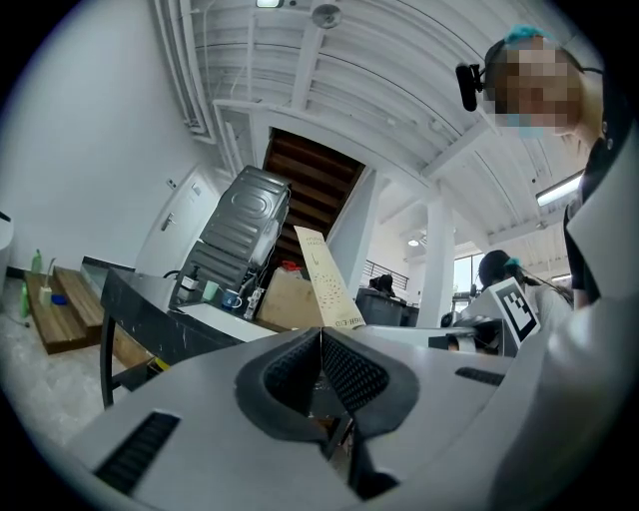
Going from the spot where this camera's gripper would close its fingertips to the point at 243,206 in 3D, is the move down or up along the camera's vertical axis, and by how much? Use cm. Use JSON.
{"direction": "up", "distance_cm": 46.2}

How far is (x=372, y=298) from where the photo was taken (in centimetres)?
131.0

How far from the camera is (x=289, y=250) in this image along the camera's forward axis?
2.71 metres

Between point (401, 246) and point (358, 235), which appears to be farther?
point (401, 246)

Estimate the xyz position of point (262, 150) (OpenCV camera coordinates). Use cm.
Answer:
(-80.2, -145.5, 176.9)

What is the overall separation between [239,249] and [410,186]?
1951mm

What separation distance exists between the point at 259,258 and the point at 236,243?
226 millimetres

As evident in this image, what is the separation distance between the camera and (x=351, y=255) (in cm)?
138.7

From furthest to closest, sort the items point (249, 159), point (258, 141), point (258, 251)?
point (249, 159), point (258, 141), point (258, 251)

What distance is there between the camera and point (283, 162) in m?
1.81

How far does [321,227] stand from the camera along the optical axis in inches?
97.21

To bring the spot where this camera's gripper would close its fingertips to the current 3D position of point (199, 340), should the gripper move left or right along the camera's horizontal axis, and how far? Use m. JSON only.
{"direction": "left", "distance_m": 0.333}

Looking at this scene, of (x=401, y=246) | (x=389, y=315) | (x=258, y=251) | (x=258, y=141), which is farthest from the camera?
(x=401, y=246)

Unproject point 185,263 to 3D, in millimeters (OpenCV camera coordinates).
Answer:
(-1051, 72, 944)

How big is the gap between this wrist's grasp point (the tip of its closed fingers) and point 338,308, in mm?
41

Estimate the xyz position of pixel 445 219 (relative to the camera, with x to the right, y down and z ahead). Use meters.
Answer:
(1.430, -0.407, 1.396)

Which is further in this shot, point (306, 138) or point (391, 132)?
point (306, 138)

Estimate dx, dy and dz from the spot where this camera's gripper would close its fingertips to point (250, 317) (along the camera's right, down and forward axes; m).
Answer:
(-0.378, 0.283, 0.613)

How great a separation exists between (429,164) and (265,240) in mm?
2035

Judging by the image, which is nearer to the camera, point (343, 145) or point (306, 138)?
point (343, 145)

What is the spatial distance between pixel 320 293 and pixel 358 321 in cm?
5.0

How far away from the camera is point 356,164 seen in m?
1.77

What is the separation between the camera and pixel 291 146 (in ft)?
5.39

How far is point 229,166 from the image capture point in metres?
2.21

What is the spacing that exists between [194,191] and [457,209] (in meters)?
4.21

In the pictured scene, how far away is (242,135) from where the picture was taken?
1.67 meters

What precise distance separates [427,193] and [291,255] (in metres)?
2.40
